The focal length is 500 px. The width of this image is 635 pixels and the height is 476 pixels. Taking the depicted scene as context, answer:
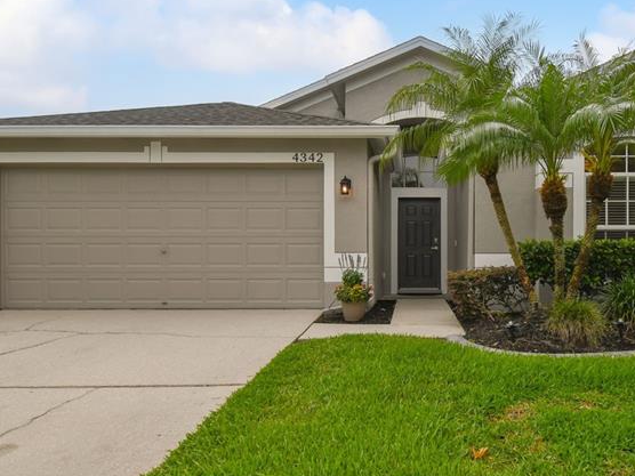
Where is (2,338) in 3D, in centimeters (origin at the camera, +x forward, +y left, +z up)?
(727, 388, -132)

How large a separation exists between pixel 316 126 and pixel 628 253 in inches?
212

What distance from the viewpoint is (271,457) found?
2857 mm

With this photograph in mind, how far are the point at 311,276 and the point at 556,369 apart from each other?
5.37 metres

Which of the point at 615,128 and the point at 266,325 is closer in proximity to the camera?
the point at 615,128

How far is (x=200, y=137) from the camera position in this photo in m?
9.15

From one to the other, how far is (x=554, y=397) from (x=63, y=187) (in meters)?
9.12

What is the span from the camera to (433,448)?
9.08 ft

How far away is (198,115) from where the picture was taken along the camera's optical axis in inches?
394

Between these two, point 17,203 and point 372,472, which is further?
point 17,203

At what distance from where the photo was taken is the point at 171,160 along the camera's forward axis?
31.0 feet

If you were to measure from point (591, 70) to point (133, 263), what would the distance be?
8033 millimetres

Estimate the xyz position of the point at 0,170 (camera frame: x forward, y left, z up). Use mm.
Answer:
(10063, 5280, 1113)

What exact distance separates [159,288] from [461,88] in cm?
617

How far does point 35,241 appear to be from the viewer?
9897 mm

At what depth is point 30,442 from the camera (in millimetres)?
3624

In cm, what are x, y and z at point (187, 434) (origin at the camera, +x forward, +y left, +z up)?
(349, 83, -132)

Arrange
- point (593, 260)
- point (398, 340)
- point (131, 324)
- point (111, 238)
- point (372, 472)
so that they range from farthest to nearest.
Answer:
point (111, 238) → point (131, 324) → point (593, 260) → point (398, 340) → point (372, 472)

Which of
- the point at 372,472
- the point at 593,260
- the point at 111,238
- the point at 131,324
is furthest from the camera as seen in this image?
the point at 111,238

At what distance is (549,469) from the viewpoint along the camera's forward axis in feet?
7.95

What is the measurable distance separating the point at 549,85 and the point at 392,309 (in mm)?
4605

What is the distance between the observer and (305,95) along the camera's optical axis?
38.3 feet
